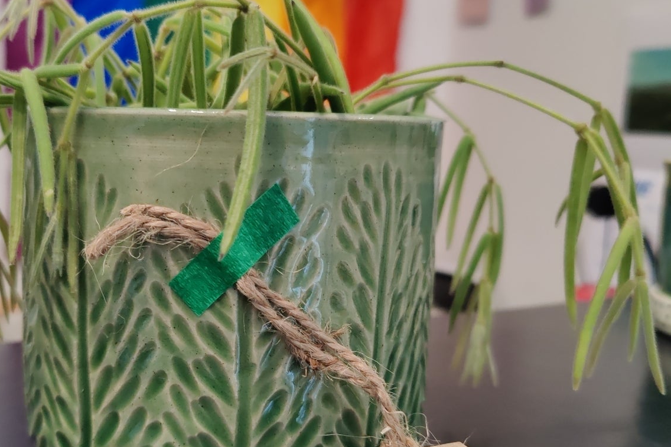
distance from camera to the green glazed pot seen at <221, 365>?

312 mm

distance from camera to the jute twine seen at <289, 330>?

308 mm

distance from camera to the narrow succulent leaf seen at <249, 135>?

273 mm

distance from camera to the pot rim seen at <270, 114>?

297 mm

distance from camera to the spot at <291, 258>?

308 mm

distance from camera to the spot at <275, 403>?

316 mm

